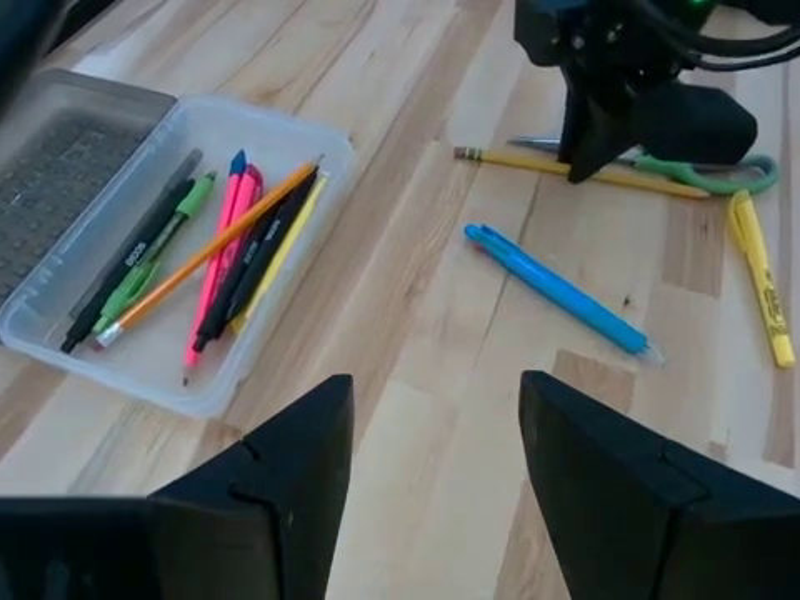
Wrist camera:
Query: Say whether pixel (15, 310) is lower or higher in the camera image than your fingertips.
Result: Higher
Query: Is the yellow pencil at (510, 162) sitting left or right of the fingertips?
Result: Right
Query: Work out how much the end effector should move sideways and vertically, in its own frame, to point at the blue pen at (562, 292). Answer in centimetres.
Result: Right by 9.6 cm, down by 5.2 cm
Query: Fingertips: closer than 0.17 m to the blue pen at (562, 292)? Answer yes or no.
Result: No
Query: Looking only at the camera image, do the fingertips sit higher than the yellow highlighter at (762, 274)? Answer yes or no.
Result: No
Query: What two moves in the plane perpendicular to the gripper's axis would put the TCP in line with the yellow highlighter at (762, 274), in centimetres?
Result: Right by 23.1 cm, down by 4.4 cm
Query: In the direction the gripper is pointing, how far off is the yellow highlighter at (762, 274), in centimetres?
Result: Approx. 23.8 cm
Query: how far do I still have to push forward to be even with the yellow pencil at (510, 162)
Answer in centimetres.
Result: Approx. 32.5 cm
